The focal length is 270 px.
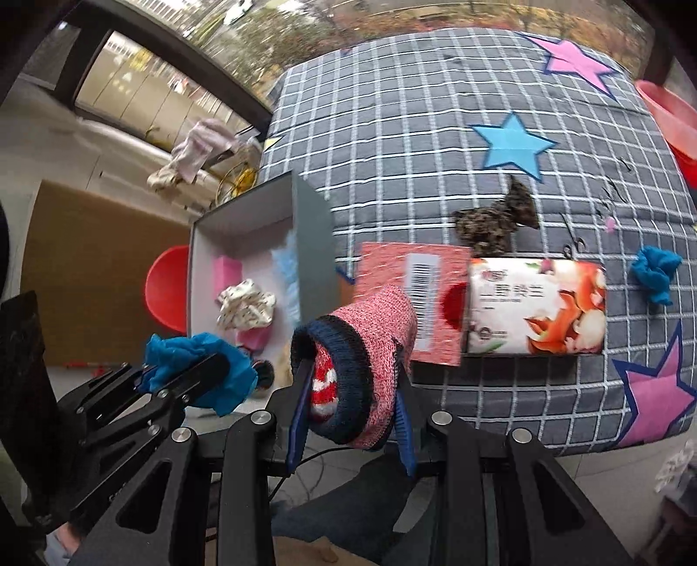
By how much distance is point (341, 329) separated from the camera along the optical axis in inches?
4.10

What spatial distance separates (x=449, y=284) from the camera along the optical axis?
161 mm

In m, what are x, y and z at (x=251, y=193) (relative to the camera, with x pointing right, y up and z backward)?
(-0.133, 0.138, -0.322)

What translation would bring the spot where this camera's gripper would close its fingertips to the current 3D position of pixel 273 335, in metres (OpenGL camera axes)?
(-0.115, -0.020, -0.253)

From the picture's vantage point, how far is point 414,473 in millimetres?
63

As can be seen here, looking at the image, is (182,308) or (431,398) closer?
(431,398)

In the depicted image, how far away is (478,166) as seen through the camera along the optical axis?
0.978ft

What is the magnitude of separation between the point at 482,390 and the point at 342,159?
376mm

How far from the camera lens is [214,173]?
0.923m

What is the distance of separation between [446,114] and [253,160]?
0.911 m

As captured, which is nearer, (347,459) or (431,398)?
(431,398)

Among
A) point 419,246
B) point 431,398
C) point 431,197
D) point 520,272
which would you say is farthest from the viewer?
point 431,197

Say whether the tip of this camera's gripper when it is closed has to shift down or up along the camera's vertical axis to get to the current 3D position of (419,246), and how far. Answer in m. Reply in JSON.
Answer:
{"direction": "up", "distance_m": 0.070}

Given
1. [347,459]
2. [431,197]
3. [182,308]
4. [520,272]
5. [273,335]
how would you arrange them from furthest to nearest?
1. [347,459]
2. [182,308]
3. [273,335]
4. [431,197]
5. [520,272]

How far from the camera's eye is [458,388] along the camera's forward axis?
10.98 inches

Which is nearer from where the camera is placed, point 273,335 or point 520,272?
point 520,272

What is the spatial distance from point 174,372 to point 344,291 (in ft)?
0.831

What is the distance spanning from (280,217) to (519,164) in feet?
1.183

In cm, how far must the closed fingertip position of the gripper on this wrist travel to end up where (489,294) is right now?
16.3

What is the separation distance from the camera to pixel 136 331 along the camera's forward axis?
0.707 meters

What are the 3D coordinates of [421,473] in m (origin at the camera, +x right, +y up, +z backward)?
(0.020, -0.050, -0.063)

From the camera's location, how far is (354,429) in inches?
3.60

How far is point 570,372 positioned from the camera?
0.737 feet

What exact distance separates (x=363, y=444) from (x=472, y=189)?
31.9cm

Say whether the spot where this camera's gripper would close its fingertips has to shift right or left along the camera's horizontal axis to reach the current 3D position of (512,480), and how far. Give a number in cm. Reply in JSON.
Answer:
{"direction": "right", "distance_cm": 4.2}

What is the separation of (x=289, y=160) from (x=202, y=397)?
1.354ft

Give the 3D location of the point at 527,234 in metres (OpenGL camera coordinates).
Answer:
(0.212, 0.076, -0.266)
